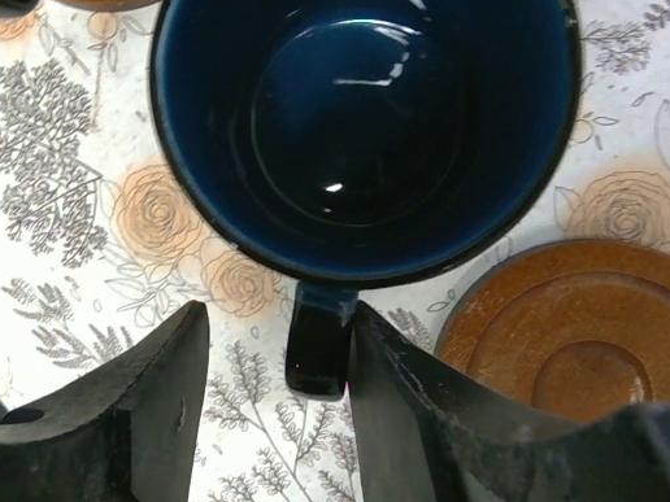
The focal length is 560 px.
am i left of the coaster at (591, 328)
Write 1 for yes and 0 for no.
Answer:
1
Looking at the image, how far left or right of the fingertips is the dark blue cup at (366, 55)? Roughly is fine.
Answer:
1 inch right
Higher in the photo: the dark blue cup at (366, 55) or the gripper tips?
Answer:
the dark blue cup at (366, 55)
